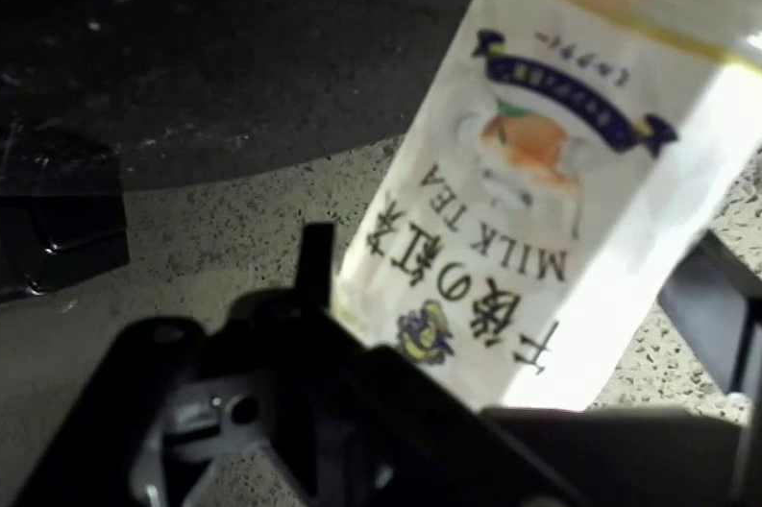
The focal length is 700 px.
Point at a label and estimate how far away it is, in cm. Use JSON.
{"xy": [594, 122], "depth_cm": 11.7}
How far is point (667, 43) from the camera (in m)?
0.111
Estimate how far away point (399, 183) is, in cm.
14.0
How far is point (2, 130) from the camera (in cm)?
21.5
